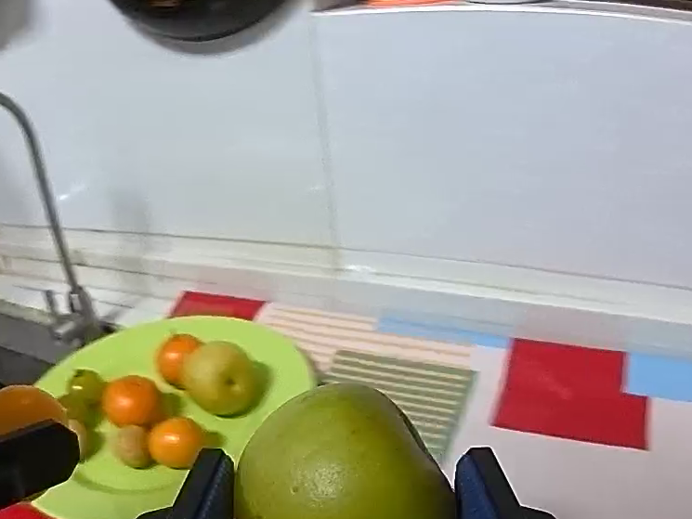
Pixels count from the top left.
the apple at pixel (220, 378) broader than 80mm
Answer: No.
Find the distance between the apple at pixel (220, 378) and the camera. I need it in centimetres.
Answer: I'd say 35.7cm.
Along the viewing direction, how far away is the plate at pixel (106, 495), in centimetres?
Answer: Somewhere near 30.7cm.
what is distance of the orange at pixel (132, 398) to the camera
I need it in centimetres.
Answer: Its depth is about 34.8cm.
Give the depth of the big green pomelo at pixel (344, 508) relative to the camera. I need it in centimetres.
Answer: 9.8cm from the camera.
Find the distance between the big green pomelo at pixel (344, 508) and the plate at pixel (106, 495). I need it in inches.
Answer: Best guess: 10.4in.
